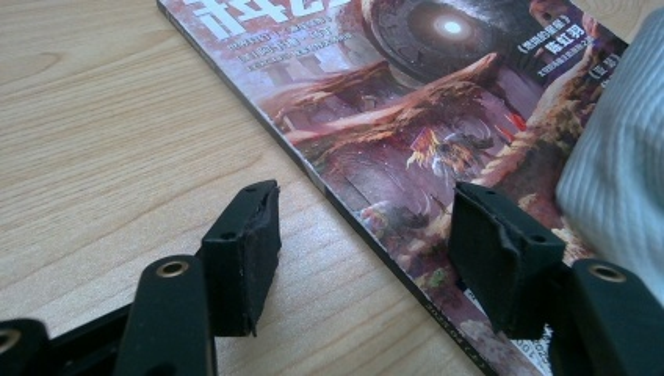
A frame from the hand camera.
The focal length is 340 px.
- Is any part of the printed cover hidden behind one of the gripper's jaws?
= Yes, part is hidden
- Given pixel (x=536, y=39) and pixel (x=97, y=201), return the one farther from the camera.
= pixel (x=536, y=39)
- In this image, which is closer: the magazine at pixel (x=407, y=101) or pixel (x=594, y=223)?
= pixel (x=594, y=223)
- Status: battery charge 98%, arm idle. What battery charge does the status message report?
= The battery charge is reported as 98%.
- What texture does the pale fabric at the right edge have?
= Fine ribbed lines
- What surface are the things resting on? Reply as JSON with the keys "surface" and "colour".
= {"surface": "wood-grain tabletop", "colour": "light tan"}
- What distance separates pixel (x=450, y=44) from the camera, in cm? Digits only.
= 17.5
